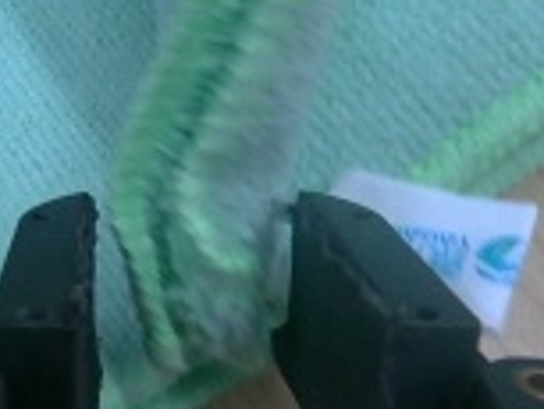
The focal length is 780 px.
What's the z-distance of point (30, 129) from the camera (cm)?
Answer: The depth is 13.5 centimeters.
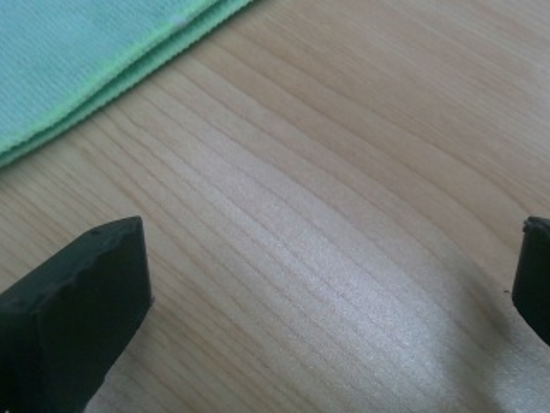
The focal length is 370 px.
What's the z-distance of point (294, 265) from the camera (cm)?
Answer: The depth is 10.8 centimeters.
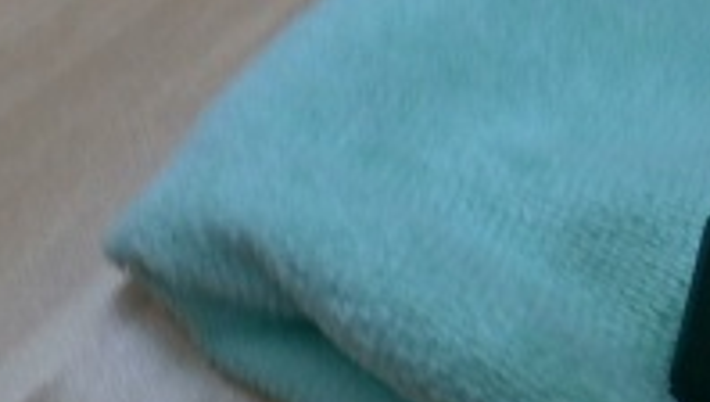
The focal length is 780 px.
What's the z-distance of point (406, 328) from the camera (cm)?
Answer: The depth is 9.3 centimeters.
